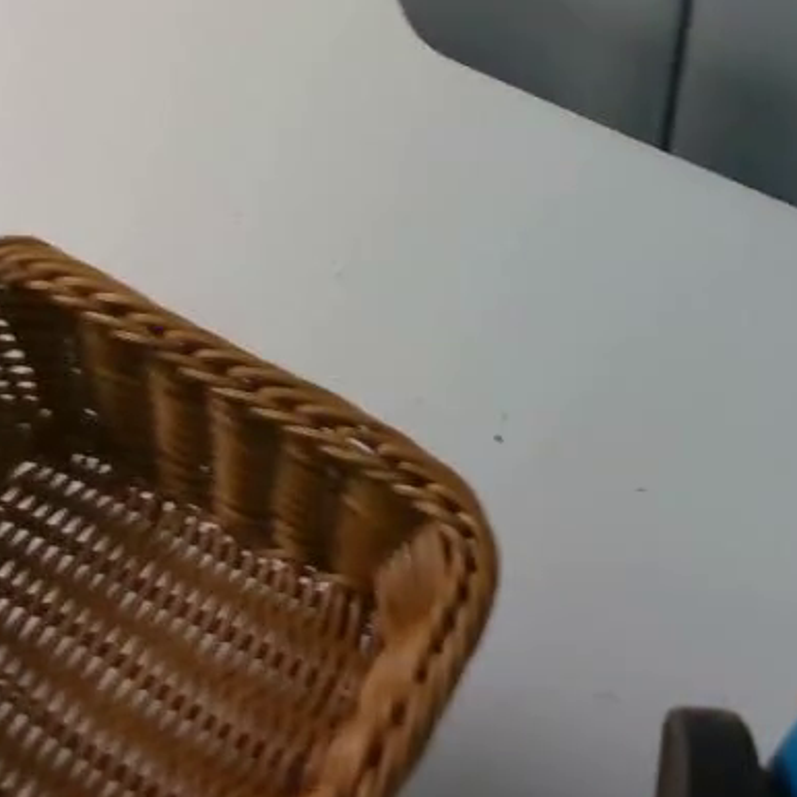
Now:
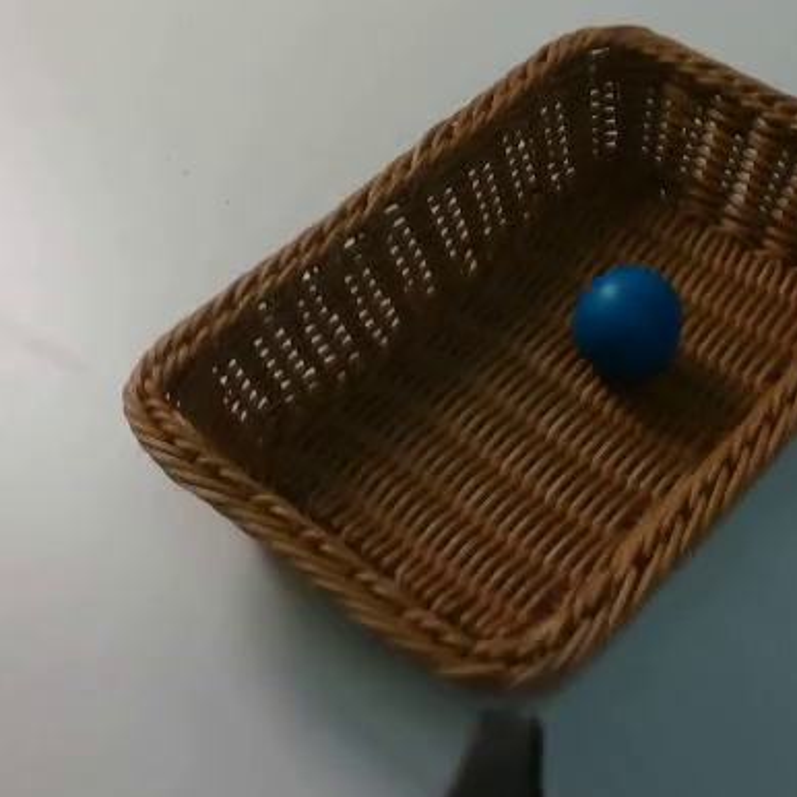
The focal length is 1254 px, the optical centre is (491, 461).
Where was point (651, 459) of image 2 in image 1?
out of view
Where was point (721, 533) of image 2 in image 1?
out of view
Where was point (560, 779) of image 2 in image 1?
out of view
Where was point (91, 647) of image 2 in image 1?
out of view
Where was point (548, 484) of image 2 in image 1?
out of view
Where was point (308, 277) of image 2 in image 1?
out of view
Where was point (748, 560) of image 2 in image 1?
out of view
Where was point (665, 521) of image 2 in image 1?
out of view
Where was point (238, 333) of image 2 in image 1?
out of view
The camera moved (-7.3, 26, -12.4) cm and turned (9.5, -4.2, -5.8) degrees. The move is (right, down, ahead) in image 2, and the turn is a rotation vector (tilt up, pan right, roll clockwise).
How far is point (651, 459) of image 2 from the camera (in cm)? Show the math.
Match in image 1: out of view, so can't triangulate
Depth by eye ~ 49.5 cm
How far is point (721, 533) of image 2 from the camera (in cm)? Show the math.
Match in image 1: out of view, so can't triangulate
Depth by eye ~ 48.4 cm
